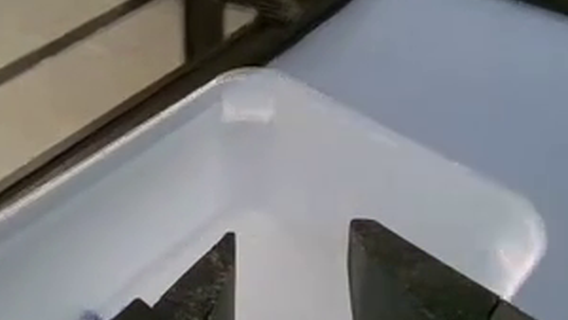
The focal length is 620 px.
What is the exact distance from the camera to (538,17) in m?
0.421

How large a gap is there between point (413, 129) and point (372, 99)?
0.031 meters

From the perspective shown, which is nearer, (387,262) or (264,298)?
(387,262)

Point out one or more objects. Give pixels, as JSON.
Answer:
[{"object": "clear tray", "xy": [406, 184]}]

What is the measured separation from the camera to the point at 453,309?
0.074 meters

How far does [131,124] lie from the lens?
28.5 centimetres

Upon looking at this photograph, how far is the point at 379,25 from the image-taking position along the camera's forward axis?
15.82 inches

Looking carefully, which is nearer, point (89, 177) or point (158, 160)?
point (89, 177)

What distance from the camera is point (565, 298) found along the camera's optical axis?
10.02 inches

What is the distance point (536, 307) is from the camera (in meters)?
0.250

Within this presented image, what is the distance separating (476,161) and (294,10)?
0.139 meters

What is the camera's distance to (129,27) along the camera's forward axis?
1.999m

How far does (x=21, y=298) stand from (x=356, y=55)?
0.245 metres

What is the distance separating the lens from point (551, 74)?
0.372 m

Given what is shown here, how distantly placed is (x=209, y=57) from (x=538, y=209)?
181 mm

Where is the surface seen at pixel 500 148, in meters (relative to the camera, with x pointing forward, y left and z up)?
(0.319, -0.107, 0.006)

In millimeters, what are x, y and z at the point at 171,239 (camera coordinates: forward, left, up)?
(250, 47, -33)

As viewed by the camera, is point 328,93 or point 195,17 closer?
point 328,93
